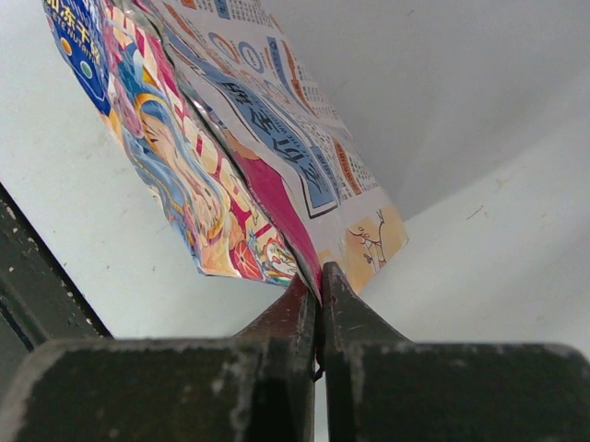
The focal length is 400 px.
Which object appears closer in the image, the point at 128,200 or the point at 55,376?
the point at 55,376

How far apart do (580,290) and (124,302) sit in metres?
0.499

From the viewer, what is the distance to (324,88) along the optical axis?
1.423 ft

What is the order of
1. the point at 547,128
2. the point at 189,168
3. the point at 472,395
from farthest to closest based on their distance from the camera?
the point at 547,128 → the point at 189,168 → the point at 472,395

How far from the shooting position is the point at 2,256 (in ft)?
1.338

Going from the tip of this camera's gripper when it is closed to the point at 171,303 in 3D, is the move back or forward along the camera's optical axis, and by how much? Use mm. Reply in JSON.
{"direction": "forward", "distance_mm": 265}

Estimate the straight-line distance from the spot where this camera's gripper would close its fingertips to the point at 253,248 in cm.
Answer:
3.4

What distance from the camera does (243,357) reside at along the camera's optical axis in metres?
0.035

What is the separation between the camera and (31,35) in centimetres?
42.6

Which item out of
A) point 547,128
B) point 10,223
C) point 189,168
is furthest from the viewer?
point 547,128

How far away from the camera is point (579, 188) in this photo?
0.440m

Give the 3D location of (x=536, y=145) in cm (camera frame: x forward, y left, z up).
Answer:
(44.1, -28.1, 8.7)

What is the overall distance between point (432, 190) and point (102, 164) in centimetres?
35.1

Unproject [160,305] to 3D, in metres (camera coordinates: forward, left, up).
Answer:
(0.413, 0.136, -0.086)

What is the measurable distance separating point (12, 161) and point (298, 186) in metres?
0.387

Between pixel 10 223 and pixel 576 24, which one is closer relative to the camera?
pixel 10 223

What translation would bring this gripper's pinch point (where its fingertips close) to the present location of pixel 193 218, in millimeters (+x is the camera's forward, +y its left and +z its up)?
(93, 70, 19)

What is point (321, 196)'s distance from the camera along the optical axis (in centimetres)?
17.5

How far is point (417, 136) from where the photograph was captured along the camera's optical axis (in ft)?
1.428

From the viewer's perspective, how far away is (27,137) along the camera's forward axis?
1.374 feet

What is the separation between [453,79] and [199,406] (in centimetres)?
48.5

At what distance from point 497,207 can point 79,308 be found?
45.5 cm

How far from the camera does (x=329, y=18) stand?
440 millimetres

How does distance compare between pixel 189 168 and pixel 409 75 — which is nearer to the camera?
pixel 189 168

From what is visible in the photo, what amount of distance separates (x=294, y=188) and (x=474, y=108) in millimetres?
369

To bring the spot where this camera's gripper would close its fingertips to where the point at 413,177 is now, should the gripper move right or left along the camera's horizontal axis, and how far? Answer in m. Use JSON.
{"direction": "right", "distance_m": 0.122}

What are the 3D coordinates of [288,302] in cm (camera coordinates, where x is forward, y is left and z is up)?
(10.4, 0.2, -2.1)
